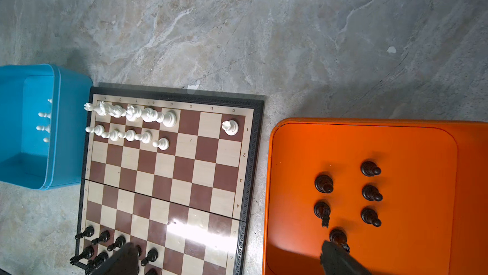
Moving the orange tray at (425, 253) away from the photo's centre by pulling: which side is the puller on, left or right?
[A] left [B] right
B
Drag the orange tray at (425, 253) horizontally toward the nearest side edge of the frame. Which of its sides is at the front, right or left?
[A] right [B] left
A
